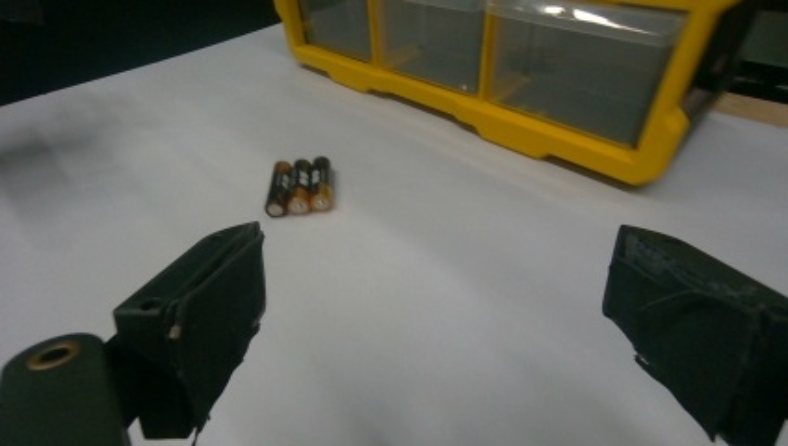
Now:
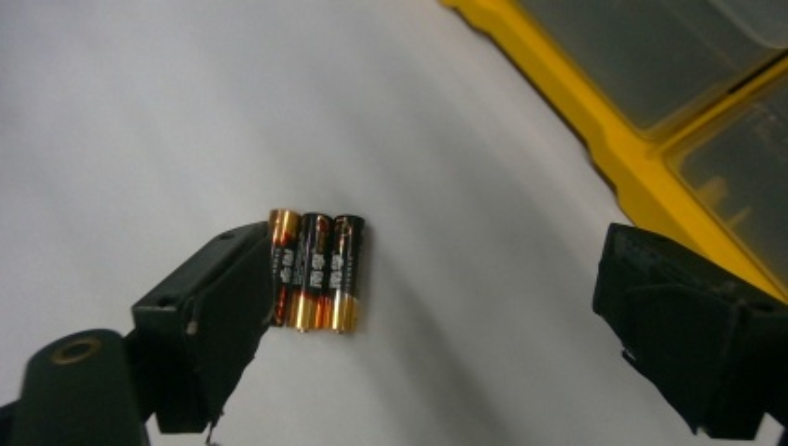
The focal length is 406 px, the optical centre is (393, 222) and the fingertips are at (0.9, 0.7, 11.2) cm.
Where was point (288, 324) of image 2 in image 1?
[289, 212]
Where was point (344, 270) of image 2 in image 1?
[320, 176]
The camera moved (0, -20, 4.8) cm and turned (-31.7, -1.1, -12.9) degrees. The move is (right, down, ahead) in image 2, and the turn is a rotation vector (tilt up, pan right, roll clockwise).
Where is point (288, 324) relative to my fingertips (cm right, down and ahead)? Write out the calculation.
In image 1: (289, 212)
Lens distortion: small
Without the rotation = (289, 212) rotated by (31.7, 1.1, 12.9) degrees = (311, -70)
Disparity in y = -70 - 324 = -394 px
Pixels from centre = -70 - 222 = -292 px
Depth = (focal length * move down - pixels from centre * move ahead) / disparity = (406 * (-20) - (-292) * 4.8) / (-394) = (-8120 - (-1401.6)) / (-394) = -6718.4 / (-394) = 17.1 cm
Right of the camera = (x - centre x) * depth / focal length = (288 - 393) * 17.1 / 406 = -4.4 cm
Down from the camera = (y - centre y) * depth / focal length = (324 - 222) * 17.1 / 406 = 4.3 cm
Offset = (right, down, depth) - fingertips = (-4.4, 4.3, 17.1) - (0.9, 0.7, 11.2) = (-5.3, 3.6, 5.9) cm
Between the fingers? no
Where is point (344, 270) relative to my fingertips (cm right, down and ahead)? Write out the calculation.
In image 1: (320, 176)
Lens distortion: small
Without the rotation = (320, 176) rotated by (31.7, 1.1, 12.9) degrees = (355, -115)
Disparity in y = -115 - 270 = -385 px
Pixels from centre = -115 - 222 = -337 px
Depth = (focal length * move down - pixels from centre * move ahead) / disparity = (406 * (-20) - (-337) * 4.8) / (-385) = (-8120 - (-1617.6)) / (-385) = -6502.4 / (-385) = 16.9 cm
Right of the camera = (x - centre x) * depth / focal length = (344 - 393) * 16.9 / 406 = -2.0 cm
Down from the camera = (y - centre y) * depth / focal length = (270 - 222) * 16.9 / 406 = 2.0 cm
Offset = (right, down, depth) - fingertips = (-2.0, 2.0, 16.9) - (0.9, 0.7, 11.2) = (-2.9, 1.3, 5.7) cm
Between the fingers? no
